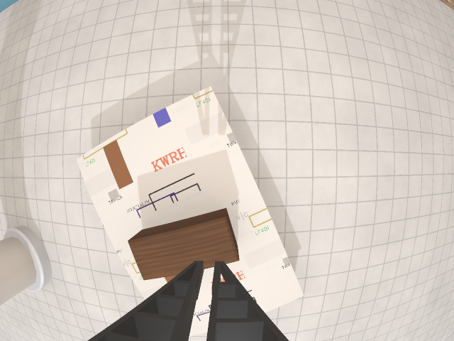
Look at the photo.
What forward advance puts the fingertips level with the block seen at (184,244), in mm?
Roughly 24 mm ahead of the tips.
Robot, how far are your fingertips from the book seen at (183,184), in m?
I'd put it at 0.073 m.
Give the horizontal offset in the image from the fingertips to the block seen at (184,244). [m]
Estimate: 0.018 m to the left.
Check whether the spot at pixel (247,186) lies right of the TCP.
Yes.
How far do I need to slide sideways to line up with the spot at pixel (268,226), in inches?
1.7 in to the right, more or less.
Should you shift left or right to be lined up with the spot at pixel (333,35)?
That's right.
